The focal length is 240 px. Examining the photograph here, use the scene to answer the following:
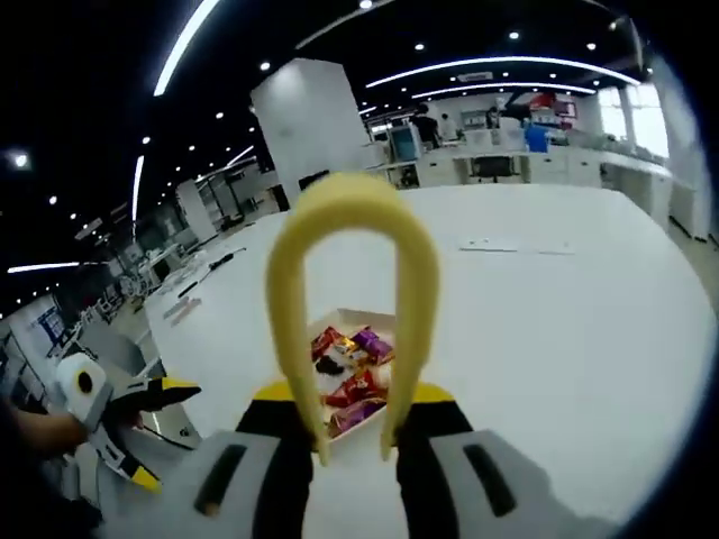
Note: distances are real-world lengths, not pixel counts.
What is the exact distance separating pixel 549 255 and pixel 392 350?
376mm

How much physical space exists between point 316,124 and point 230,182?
12.769 ft

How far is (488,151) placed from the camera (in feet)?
5.817

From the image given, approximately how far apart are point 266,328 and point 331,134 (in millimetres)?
2897

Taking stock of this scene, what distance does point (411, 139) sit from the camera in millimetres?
2049

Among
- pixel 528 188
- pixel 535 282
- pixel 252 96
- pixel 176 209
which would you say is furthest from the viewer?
pixel 176 209

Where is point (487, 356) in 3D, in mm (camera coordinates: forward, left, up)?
(253, -164, -104)

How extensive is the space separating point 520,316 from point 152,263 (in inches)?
202.56

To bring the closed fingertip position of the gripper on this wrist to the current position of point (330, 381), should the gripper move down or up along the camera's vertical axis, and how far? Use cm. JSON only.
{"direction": "down", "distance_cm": 8.0}

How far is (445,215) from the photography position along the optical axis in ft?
2.260

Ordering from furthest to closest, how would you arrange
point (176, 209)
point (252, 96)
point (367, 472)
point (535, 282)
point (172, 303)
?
1. point (176, 209)
2. point (252, 96)
3. point (172, 303)
4. point (535, 282)
5. point (367, 472)

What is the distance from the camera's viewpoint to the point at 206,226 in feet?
17.005

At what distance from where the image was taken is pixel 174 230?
4.518m

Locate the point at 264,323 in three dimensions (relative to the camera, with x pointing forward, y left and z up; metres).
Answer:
(0.467, 0.193, -0.106)

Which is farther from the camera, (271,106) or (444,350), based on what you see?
(271,106)

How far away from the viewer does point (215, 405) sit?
11.64 inches

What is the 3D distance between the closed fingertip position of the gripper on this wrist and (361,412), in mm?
128

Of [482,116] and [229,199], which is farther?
[229,199]

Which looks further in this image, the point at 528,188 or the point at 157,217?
the point at 157,217

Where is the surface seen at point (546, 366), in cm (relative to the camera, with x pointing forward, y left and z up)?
(19.9, -22.8, -11.1)

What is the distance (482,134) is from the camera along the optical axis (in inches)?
67.02

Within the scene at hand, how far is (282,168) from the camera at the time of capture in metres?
3.054

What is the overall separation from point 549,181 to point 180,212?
6.940 meters

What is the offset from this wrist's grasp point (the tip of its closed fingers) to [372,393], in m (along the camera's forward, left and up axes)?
(0.106, -0.006, -0.075)

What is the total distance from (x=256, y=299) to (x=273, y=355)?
0.243 metres

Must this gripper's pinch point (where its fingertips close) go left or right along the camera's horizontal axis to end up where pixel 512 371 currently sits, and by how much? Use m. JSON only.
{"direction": "right", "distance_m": 0.174}

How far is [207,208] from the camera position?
203.27 inches
